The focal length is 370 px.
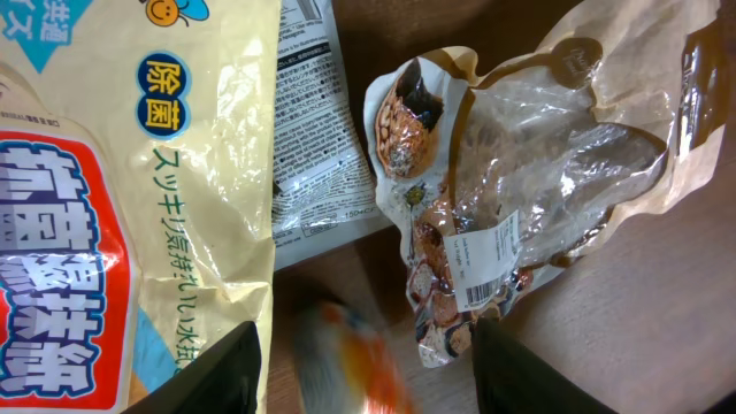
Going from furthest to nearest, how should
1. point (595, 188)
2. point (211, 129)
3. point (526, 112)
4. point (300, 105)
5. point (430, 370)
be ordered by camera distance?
point (430, 370) → point (595, 188) → point (526, 112) → point (300, 105) → point (211, 129)

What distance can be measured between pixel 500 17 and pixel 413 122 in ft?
0.28

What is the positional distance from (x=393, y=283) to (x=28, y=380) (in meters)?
0.14

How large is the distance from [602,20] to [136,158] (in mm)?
191

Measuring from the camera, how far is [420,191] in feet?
0.52

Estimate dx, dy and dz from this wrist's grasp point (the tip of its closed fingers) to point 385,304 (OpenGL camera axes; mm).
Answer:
(10, -17, -104)

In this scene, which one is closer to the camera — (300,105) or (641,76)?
(300,105)

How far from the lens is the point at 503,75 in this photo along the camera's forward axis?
0.16 meters

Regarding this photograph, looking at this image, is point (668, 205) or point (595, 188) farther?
point (668, 205)

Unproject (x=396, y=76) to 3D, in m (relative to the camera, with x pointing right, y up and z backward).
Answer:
(0.010, 0.047, -0.133)

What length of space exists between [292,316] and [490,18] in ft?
0.57

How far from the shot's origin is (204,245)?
11.2 cm

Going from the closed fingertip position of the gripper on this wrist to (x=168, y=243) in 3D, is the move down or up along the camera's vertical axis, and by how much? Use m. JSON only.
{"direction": "up", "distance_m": 0.023}

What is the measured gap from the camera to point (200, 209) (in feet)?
0.36

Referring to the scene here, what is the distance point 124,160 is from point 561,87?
17.3 centimetres

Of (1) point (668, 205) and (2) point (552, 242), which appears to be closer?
(2) point (552, 242)

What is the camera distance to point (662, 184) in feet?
0.69

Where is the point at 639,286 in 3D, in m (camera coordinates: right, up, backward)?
(0.196, -0.057, -0.267)

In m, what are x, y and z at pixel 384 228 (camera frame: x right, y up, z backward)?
(0.008, -0.010, -0.188)

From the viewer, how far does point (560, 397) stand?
5.8cm

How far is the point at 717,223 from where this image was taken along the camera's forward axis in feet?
0.91

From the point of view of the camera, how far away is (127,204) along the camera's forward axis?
0.10 meters

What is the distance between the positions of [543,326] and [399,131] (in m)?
0.18

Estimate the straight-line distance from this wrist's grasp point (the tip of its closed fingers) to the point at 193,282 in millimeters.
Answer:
58

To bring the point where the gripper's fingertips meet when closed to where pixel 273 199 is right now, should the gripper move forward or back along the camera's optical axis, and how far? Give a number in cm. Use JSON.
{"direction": "forward", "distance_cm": 3.4}

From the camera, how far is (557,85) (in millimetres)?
168

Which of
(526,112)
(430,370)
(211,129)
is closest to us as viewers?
(211,129)
